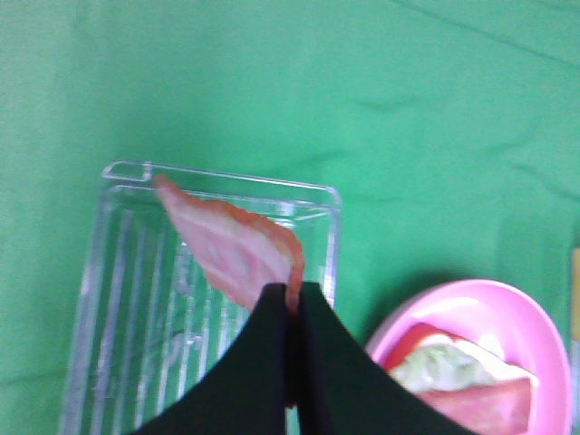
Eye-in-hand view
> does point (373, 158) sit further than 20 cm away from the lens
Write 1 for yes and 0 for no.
1
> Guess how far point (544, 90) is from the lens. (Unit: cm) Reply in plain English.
Around 42.0 cm.
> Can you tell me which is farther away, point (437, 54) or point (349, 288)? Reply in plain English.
Probably point (437, 54).
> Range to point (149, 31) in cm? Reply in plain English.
About 27.2 cm.
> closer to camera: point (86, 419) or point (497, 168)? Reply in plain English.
That's point (86, 419).
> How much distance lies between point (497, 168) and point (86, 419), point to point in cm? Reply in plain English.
About 35.4 cm.
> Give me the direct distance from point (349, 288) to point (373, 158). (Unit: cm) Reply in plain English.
Estimated: 9.8 cm.
